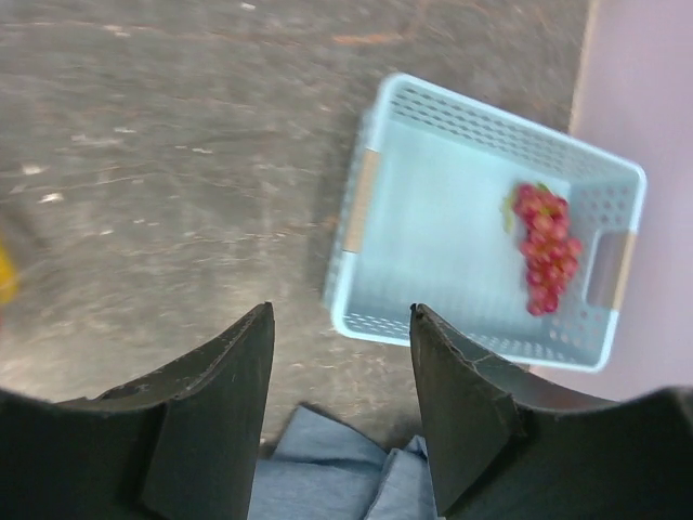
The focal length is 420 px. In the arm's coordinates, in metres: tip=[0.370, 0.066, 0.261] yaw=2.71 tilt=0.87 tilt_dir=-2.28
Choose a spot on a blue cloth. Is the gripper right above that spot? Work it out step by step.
Blue cloth: at (328, 473)
Going straight down, the gripper lands at: (258, 264)
Gap right in the image ≈ 0.057 m
Gap up in the image ≈ -0.192 m
Image right, in the arm's axes = (cos(yaw), sin(yaw)) = (cos(2.71), sin(2.71)) = (-0.908, 0.418)
Image up, in the arm's axes = (-sin(yaw), cos(yaw)) = (-0.418, -0.908)
Move = gap right * image right + gap up * image up = 0.057 * (-0.908, 0.418) + (-0.192) * (-0.418, -0.908) = (0.028, 0.198) m
Goal = tip + move = (0.370, 0.066) + (0.028, 0.198) = (0.398, 0.264) m
Length of the move = sqrt(0.028^2 + 0.198^2) = 0.200 m
Lined up (within 0.02 m)? 0.200 >= 0.02, so no
